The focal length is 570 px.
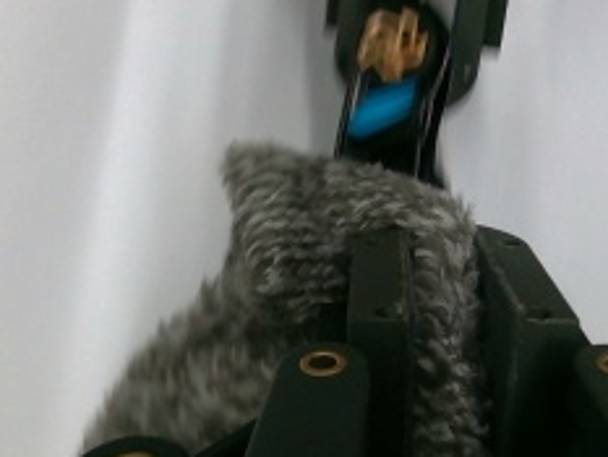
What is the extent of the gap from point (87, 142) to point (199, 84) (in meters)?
0.05

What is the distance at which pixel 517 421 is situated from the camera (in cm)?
7.4

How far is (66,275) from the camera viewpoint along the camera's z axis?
0.21m

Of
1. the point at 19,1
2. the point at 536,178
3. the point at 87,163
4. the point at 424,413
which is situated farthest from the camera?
the point at 19,1

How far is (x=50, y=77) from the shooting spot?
0.23 m

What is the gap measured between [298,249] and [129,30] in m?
0.17

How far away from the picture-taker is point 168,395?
9.7cm

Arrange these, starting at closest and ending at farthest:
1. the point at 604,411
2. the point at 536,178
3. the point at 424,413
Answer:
the point at 604,411 → the point at 424,413 → the point at 536,178

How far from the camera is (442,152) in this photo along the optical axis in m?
0.20

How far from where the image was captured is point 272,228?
0.09m

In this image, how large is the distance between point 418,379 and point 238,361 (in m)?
0.03

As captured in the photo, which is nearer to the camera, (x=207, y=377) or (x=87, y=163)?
(x=207, y=377)

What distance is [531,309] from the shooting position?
75 mm

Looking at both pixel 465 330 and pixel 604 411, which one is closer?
pixel 604 411

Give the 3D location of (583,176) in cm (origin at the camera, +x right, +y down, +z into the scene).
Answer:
(9.9, -1.9, 19.0)

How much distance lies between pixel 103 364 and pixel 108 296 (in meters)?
0.02

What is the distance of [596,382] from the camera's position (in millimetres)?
63

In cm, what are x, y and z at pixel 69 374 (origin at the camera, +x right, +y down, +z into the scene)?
(-7.7, 4.9, 20.0)

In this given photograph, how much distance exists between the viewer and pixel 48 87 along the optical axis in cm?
22.9

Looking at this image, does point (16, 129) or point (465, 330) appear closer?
point (465, 330)

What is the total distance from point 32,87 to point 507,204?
18.2 cm

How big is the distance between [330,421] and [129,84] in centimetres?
19.3

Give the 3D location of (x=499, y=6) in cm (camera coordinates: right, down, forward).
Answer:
(5.2, -5.9, 14.6)
